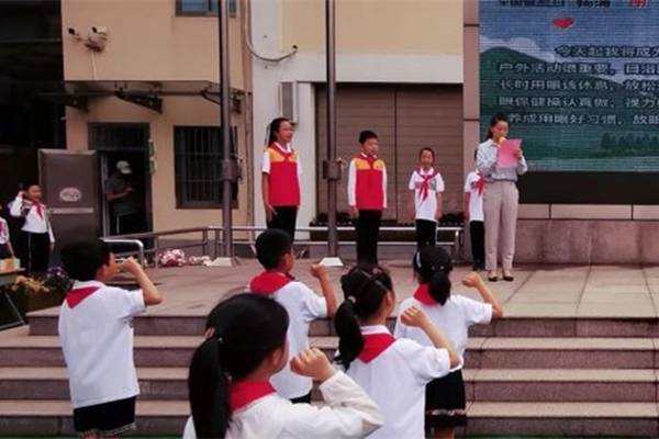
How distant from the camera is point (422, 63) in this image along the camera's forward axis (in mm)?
15719

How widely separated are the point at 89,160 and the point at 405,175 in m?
5.62

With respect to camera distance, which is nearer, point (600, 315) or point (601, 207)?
point (600, 315)

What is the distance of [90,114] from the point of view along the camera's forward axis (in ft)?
55.2

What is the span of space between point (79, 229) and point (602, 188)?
796 cm

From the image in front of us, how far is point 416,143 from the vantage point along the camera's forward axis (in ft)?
53.3

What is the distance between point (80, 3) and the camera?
649 inches

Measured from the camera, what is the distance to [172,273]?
10531 mm

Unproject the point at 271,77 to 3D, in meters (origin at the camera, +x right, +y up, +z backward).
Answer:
(-1.02, 2.51, -15.92)

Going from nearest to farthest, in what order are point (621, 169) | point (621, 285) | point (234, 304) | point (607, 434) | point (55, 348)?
point (234, 304) < point (607, 434) < point (55, 348) < point (621, 285) < point (621, 169)

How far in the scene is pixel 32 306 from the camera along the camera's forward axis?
824 centimetres

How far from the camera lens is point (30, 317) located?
285 inches

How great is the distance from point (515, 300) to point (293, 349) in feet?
11.6

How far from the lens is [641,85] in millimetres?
10109

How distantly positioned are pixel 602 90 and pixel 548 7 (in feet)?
3.70

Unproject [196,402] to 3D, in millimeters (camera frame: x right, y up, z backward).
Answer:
(-331, -454, -2240)

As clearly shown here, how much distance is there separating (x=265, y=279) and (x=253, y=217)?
11.9 metres

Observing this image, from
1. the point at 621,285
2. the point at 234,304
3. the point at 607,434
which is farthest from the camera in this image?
the point at 621,285

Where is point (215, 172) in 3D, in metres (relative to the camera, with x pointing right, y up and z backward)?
(-2.10, 0.86, -16.70)

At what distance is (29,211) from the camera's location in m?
13.4

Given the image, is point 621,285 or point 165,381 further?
point 621,285

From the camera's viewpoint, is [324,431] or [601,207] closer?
[324,431]

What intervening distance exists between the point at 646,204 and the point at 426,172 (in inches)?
99.2
